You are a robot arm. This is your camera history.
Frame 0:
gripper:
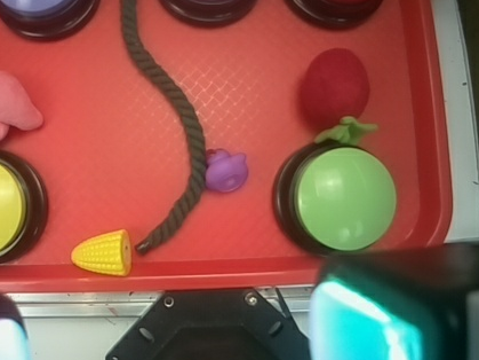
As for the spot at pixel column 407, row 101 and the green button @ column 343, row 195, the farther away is the spot at pixel column 407, row 101.
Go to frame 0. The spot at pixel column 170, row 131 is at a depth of 28.7 centimetres.
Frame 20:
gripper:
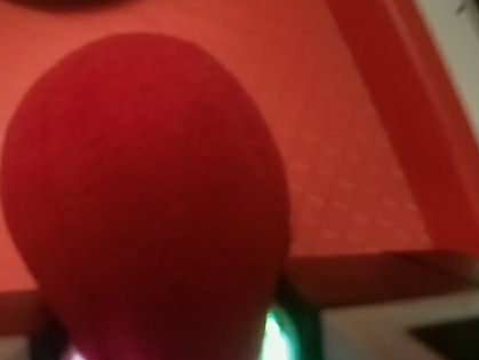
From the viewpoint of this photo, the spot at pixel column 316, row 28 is 12.6 centimetres away.
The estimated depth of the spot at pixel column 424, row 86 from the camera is 11.8 centimetres.
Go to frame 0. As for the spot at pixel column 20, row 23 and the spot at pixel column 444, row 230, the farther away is the spot at pixel column 444, row 230.
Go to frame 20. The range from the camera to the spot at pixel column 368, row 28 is 12.3 centimetres.
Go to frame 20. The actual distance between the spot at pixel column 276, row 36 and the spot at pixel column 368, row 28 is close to 2.9 centimetres.
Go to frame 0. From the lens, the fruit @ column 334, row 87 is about 27.3 centimetres away.
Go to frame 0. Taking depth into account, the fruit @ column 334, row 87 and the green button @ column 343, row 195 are 7.4 centimetres apart.
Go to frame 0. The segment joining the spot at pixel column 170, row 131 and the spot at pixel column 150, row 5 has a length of 10.2 centimetres.
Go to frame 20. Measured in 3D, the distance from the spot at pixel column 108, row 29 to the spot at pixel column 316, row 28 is 6.6 centimetres.
